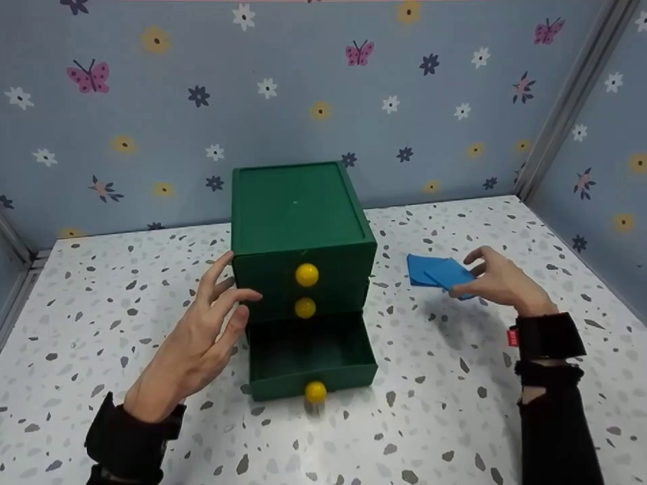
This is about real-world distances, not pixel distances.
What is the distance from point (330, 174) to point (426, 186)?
15.85 inches

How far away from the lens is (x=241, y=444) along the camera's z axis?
1.565ft

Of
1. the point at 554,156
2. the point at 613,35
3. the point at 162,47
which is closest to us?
the point at 162,47

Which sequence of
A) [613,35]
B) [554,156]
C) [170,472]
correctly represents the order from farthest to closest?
[554,156], [613,35], [170,472]

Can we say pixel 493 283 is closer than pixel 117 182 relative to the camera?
Yes

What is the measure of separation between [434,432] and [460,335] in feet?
0.583

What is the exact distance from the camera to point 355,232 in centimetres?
46.8

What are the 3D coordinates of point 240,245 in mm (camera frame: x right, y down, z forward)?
(-106, 4, 444)

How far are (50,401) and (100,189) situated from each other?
15.84 inches

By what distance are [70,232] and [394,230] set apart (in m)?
0.720

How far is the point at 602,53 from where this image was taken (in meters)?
0.724

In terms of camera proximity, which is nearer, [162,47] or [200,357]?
[200,357]

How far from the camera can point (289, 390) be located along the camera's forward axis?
1.710ft

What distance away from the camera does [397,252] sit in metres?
0.764

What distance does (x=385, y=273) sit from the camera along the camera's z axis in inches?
28.39

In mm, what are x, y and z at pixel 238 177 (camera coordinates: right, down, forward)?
(-133, -103, 551)

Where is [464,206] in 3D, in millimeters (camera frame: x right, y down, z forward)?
(345, -89, 893)

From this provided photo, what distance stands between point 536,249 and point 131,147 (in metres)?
0.858

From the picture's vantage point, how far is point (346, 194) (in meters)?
0.529

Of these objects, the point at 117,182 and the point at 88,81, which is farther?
the point at 117,182

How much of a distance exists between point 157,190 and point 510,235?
2.553ft

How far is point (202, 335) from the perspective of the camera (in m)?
0.356

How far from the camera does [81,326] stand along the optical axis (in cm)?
60.0
